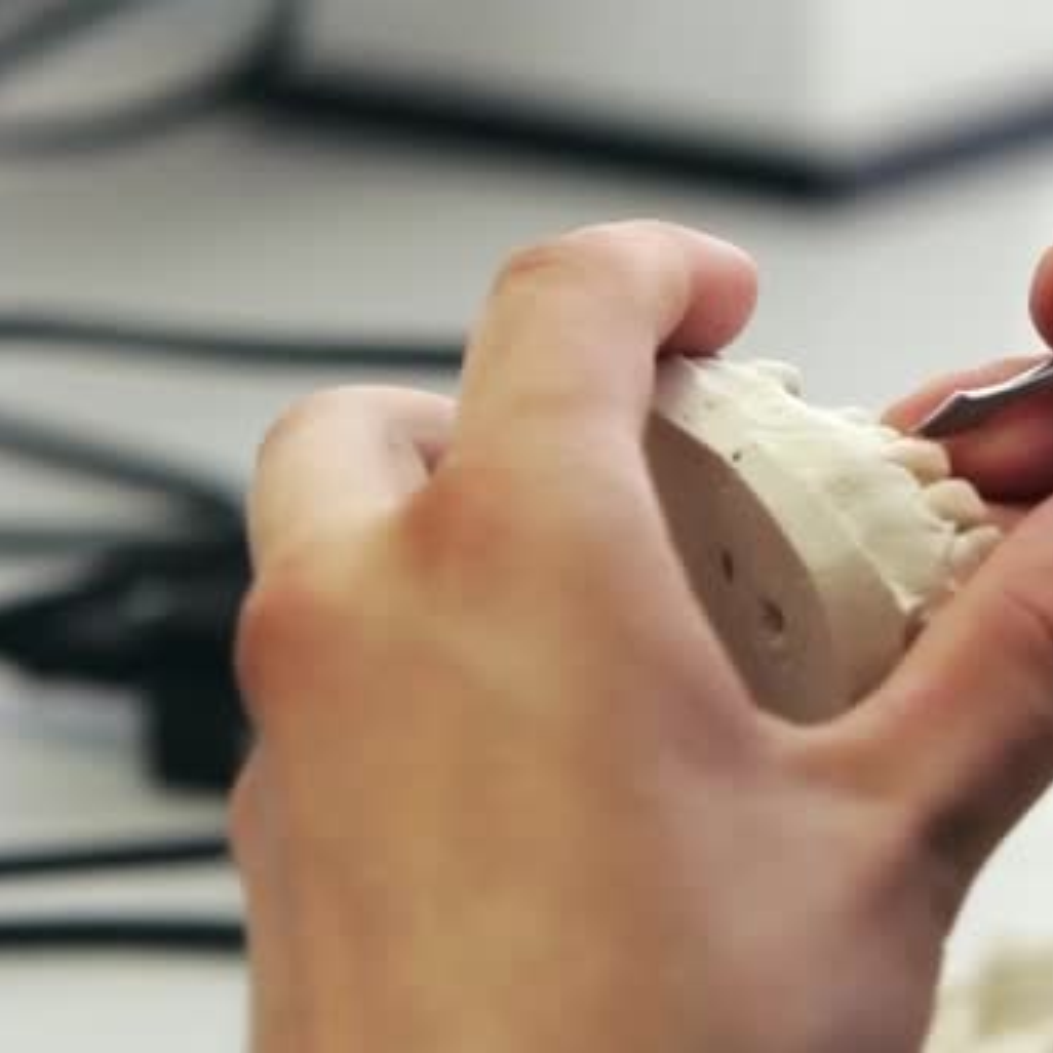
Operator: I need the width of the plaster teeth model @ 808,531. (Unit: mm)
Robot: approx. 48 millimetres
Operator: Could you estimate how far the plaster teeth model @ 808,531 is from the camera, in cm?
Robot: approx. 52.6 centimetres
